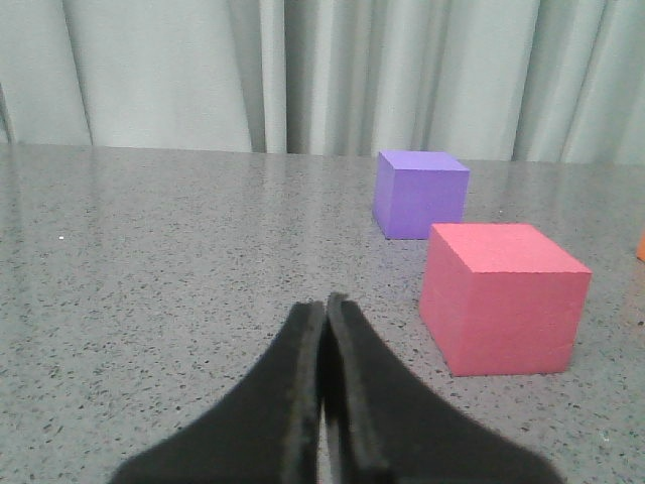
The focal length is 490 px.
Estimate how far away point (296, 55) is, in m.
0.636
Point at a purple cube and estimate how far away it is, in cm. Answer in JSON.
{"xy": [419, 192], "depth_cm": 39.0}
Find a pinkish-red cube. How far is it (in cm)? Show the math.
Position in the image: (502, 301)
Endpoints: (420, 299), (584, 299)
Apparent size = 584 - 420 = 164 px
True size ~ 8.6 cm
Depth = focal length * true size / apparent size = 490 * 8.6 / 164 = 25.7 cm
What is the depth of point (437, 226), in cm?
27.9
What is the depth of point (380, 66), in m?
0.642
